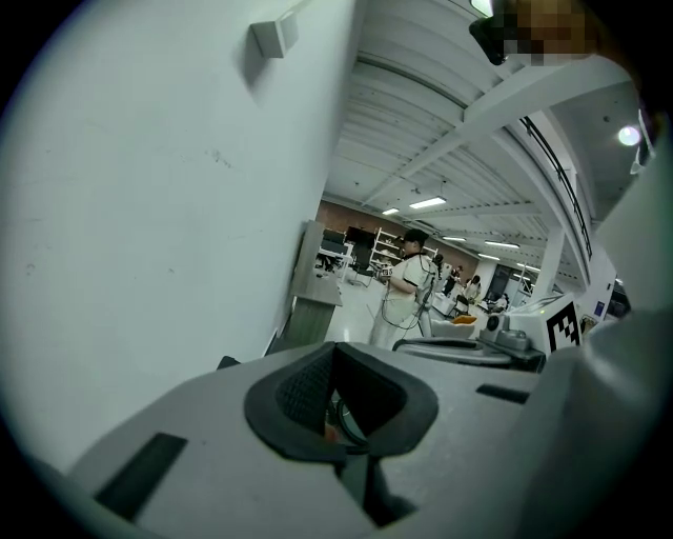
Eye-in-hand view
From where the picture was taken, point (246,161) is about 293 millimetres away.
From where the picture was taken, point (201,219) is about 226 millimetres away.
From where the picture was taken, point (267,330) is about 980 millimetres away.
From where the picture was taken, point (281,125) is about 361 millimetres away.
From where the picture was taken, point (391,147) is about 2071 millimetres away.
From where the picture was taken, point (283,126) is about 373 millimetres away.
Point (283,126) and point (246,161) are 206 millimetres apart.
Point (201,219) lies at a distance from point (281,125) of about 367 millimetres.
